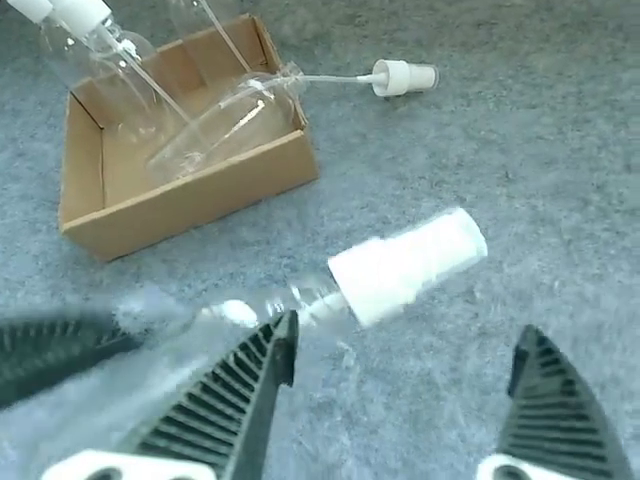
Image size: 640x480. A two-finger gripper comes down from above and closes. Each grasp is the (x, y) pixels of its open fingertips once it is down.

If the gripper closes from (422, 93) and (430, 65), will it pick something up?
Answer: No

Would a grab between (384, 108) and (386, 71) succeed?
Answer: Yes

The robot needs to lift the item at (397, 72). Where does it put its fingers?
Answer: [[387, 121], [391, 58]]

